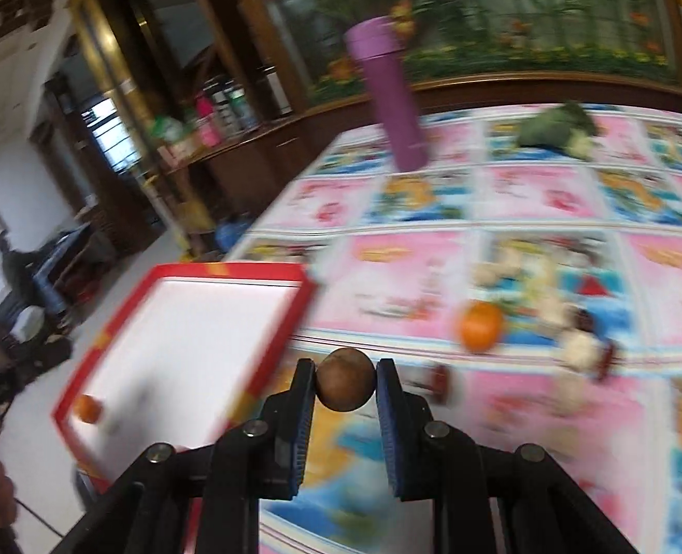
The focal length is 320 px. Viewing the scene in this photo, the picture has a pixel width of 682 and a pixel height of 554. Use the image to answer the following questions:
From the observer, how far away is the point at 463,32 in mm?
927

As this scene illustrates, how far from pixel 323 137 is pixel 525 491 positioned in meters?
1.576

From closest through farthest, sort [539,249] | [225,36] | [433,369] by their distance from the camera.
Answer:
[433,369]
[539,249]
[225,36]

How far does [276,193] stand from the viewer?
1.602m

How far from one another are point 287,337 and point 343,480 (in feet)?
0.426

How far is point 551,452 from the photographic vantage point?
129 millimetres

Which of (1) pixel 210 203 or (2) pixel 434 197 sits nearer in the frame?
(2) pixel 434 197

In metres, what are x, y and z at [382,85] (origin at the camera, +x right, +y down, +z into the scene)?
(0.054, -0.253, 0.365)

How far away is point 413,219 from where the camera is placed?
1.124ft

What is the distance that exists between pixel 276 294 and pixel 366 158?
0.329 metres

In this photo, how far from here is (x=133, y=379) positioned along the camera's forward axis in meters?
0.280

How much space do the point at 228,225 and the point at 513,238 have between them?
1708mm

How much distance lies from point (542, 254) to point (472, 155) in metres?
0.244

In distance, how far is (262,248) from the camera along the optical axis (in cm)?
40.2

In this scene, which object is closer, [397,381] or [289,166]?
[397,381]

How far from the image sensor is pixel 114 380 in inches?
11.39

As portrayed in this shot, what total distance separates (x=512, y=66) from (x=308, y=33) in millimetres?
903

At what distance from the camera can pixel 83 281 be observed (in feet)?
10.180

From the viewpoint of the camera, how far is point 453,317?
230 millimetres

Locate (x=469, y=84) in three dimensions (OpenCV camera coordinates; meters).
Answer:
(0.491, -0.745, 0.994)

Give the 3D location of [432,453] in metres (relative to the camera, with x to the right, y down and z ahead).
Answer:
(0.022, 0.042, 0.066)

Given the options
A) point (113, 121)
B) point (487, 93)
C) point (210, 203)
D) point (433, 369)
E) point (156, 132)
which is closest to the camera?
point (433, 369)

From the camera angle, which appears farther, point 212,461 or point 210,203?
point 210,203
